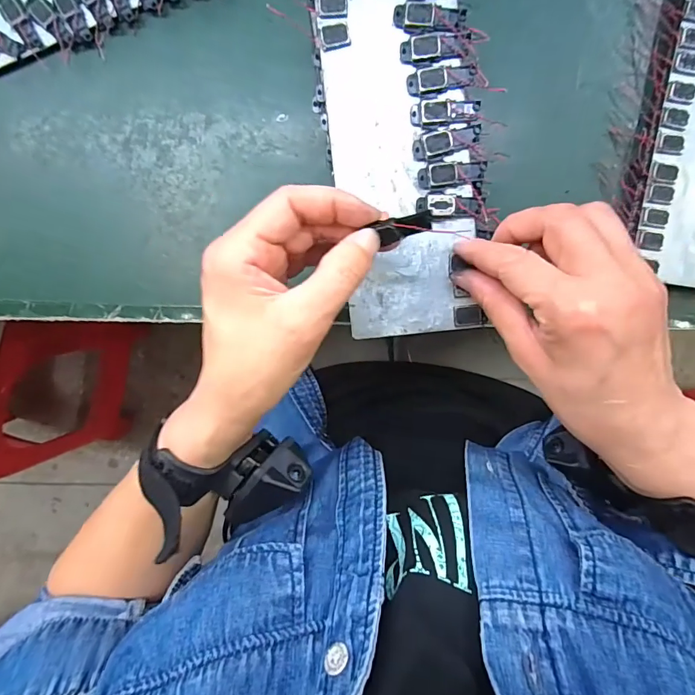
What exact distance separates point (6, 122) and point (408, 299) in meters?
0.32

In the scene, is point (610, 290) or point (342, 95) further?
point (342, 95)

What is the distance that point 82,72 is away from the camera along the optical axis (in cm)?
31.0

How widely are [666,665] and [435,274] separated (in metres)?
0.20

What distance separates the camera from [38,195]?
32.9 centimetres

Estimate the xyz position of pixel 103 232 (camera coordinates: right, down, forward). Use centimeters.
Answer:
(-18.4, -8.8, 33.4)

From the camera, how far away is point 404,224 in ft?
0.69

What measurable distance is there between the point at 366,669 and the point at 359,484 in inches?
4.49

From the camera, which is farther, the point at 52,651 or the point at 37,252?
the point at 37,252

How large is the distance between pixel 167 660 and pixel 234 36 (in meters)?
0.37

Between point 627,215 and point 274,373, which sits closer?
point 274,373

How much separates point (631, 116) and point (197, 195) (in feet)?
1.03

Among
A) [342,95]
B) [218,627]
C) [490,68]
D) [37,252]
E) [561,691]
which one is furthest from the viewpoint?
[37,252]

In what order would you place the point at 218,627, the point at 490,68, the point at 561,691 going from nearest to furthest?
the point at 561,691
the point at 218,627
the point at 490,68

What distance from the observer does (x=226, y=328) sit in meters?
0.21

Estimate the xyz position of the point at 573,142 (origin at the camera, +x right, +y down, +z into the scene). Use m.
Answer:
(0.162, -0.148, 0.300)

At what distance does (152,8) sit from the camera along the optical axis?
11.79 inches

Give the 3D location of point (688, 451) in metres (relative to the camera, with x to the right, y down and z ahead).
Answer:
(0.172, 0.052, 0.217)

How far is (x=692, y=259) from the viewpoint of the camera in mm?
289

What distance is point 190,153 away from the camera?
31.7 cm

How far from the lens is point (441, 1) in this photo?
23.6cm

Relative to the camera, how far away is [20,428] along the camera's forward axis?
3.583 ft

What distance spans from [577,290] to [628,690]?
156 mm
